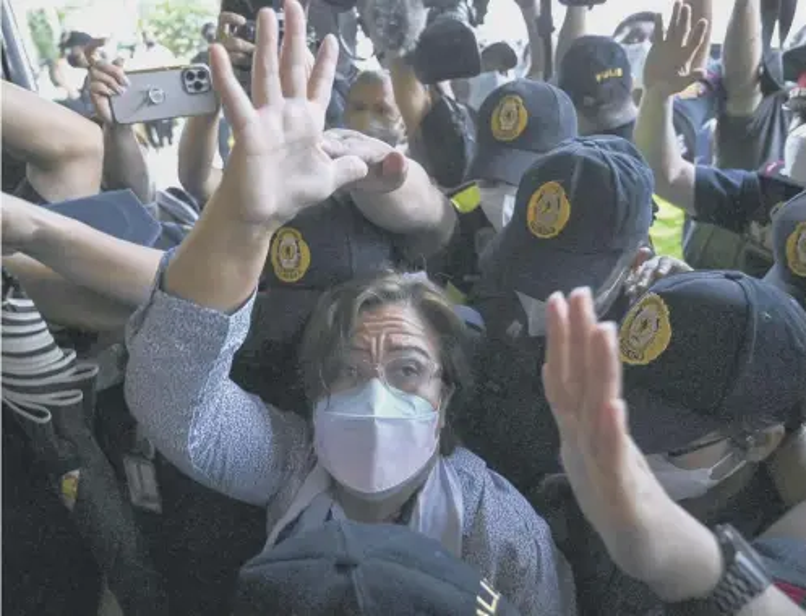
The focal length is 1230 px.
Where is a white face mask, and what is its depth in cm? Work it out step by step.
Location: (375, 436)
Edge pixels: (315, 440), (437, 435)
Apparent size = √((437 - 315)² + (440 - 435)²) = 122 px
Actual size ≈ 14.1 cm
Depth = focal length · actual size / apparent size = 1230 · 14.1 / 122 = 142.2 cm
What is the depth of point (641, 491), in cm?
109.7
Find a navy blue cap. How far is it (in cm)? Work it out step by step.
Location: (711, 359)
Edge pixels: (625, 397), (805, 316)
Apparent size = √((805 - 625)² + (397 - 316)²) = 197 px
Actual size ≈ 21.6 cm
Depth = focal length · actual size / apparent size = 1230 · 21.6 / 197 = 134.9 cm
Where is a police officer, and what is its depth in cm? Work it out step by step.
Location: (539, 263)
Edge pixels: (490, 464), (607, 136)
Apparent size = √((607 - 490)² + (464 - 136)²) = 348 px
Actual size ≈ 46.3 cm
Depth = focal length · actual size / apparent size = 1230 · 46.3 / 348 = 163.6 cm
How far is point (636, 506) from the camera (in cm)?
109.3
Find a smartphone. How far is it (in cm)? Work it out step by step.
Location: (166, 94)
Edge pixels: (111, 104), (211, 86)
Apparent size = √((211 - 111)² + (104 - 86)²) = 102 px
Actual size ≈ 13.7 cm
Depth = focal length · actual size / apparent size = 1230 · 13.7 / 102 = 165.2 cm
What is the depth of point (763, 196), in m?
1.912
